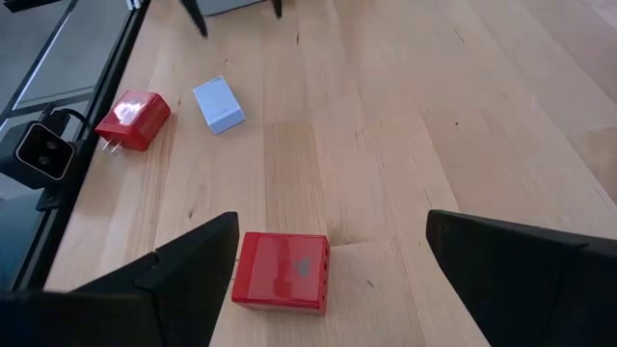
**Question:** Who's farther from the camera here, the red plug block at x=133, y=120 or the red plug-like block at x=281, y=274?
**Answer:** The red plug block.

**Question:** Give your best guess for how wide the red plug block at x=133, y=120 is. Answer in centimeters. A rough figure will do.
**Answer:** About 7 centimeters.

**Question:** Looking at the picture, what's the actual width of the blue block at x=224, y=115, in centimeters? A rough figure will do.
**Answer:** About 3 centimeters.

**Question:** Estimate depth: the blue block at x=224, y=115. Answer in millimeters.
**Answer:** About 296 millimeters.

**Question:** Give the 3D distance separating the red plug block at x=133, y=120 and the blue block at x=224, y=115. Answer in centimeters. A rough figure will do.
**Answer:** About 9 centimeters.

